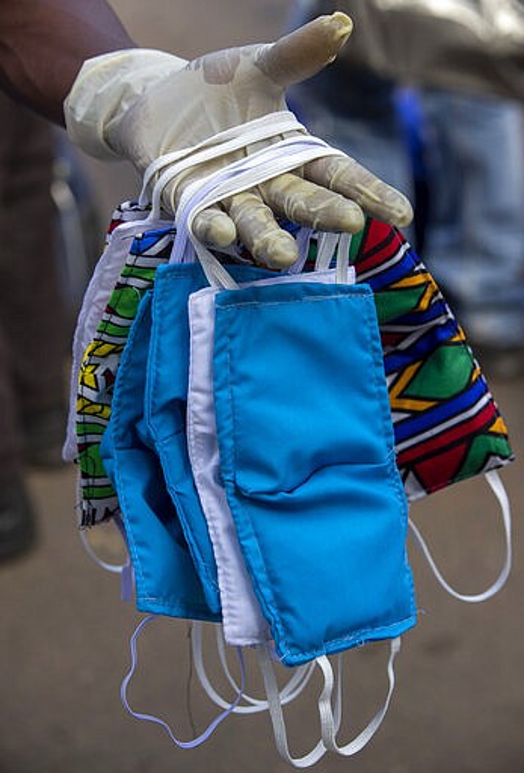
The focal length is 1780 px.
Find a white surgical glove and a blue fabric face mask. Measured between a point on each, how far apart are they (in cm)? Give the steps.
White surgical glove: at (213, 106), depth ≈ 95.3 cm
Blue fabric face mask: at (311, 464), depth ≈ 92.5 cm
Difference across the image ≈ 19.7 cm
Depth difference = 95.3 − 92.5 = 2.8 cm
Distance = √(difference across the image² + depth difference²) = √(19.7² + 2.8²) = 19.9 cm
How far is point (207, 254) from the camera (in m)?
0.91
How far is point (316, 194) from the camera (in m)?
0.89
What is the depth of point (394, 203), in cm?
88.4
